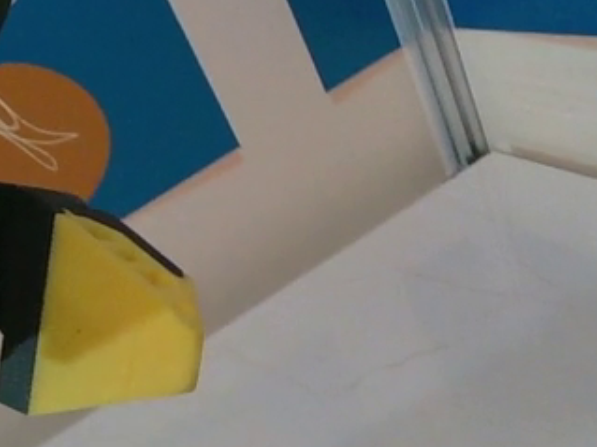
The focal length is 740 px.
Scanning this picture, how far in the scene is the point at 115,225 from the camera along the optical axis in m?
0.22

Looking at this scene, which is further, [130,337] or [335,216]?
[335,216]

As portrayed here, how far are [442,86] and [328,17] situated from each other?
0.15 meters

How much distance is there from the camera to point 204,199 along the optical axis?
0.76 m

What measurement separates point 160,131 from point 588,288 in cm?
40.3

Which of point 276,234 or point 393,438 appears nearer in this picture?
point 393,438

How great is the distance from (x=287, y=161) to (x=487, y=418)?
37.0 cm

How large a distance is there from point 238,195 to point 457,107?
0.860 ft

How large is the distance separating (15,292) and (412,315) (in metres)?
0.47

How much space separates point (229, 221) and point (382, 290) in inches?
7.38

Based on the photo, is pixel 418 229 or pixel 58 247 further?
pixel 418 229

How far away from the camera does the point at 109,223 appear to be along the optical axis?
216 mm

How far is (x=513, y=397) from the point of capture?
20.38 inches

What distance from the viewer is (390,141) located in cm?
84.1

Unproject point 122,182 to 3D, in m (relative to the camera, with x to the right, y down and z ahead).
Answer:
(-0.174, -0.041, 0.714)

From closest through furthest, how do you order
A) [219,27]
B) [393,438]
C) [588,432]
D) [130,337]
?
[130,337], [588,432], [393,438], [219,27]

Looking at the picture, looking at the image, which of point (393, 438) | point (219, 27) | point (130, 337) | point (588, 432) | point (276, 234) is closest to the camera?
point (130, 337)

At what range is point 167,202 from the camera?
741 millimetres

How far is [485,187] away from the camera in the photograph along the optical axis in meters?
0.77

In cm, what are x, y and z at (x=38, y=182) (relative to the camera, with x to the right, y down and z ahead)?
(-24.7, -4.0, 67.6)

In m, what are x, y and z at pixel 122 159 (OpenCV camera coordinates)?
(-0.172, -0.062, 0.708)

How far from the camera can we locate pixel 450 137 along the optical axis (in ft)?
2.82

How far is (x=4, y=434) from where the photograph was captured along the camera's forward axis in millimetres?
723
